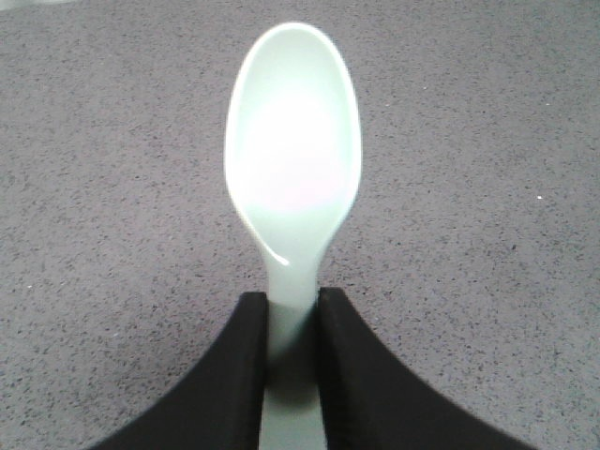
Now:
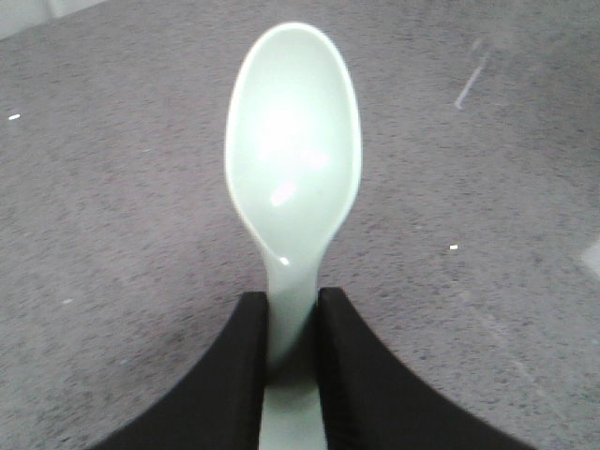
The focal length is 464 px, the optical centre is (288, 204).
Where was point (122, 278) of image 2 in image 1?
[399, 184]
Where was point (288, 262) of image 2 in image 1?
moved
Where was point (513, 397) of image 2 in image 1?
out of view
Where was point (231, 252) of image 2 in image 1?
[492, 190]
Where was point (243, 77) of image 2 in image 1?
moved
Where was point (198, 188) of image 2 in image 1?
[466, 131]
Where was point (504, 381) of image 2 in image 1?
out of view
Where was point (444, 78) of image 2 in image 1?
out of view
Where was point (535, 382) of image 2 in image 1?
out of view
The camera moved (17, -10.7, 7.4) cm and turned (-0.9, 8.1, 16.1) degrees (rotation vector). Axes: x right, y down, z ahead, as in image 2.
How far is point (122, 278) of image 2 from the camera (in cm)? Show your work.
Same point in image 1: (399, 184)
Lens distortion: small
With the camera's turn undone = (399, 184) rotated by (0.9, -8.1, -16.1) degrees = (322, 157)
Shift in x = 322 − 122 = 200 px
Pixels from centre = 322 − 288 = 34 px
Depth = (focal length × move right − pixels from centre × move ahead) ÷ shift = (464 × 17 − 34 × 7.4) ÷ 200 = (7888 − 251.6) ÷ 200 = 7636.4 ÷ 200 = 38.2 cm
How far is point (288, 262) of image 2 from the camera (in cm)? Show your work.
Same point in image 1: it moved, so can't triangulate
Depth by eye ≈ 11.4 cm
